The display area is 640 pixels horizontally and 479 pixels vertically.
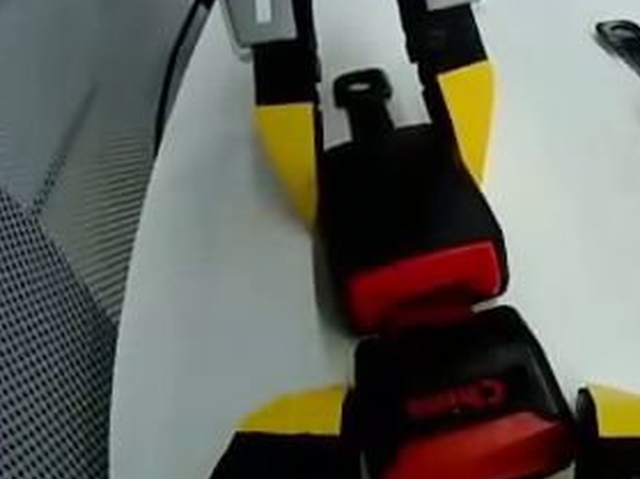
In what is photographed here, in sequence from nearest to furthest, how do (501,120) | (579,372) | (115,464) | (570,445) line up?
(570,445)
(579,372)
(115,464)
(501,120)

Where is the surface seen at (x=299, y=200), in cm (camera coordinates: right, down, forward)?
(-0.8, -1.4, 18.0)

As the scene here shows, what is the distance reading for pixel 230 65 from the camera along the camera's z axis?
323 mm

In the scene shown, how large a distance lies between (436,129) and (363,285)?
2.90 inches

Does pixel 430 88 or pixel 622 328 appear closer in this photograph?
pixel 622 328

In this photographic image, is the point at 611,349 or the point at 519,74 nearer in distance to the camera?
the point at 611,349

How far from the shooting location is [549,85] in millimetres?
219

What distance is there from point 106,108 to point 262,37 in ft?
0.685

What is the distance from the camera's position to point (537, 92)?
8.60 inches

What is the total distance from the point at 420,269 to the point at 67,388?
0.153m

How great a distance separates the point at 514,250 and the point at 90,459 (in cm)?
18.5

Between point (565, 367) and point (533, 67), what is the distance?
6.85 inches

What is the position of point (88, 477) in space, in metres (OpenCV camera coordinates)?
(-0.096, 0.092, 0.158)

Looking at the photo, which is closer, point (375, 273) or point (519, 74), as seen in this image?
point (375, 273)

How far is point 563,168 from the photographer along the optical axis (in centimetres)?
18.1

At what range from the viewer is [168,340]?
0.182 meters

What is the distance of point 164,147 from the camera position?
0.895 feet

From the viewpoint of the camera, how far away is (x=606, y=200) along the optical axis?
0.164 meters

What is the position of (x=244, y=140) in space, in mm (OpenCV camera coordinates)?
(-41, -51, 254)

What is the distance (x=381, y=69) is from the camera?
0.259m

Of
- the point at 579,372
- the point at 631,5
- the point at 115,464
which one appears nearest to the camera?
the point at 579,372

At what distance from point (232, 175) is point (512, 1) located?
0.229m

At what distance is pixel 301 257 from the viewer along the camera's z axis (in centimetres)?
19.0
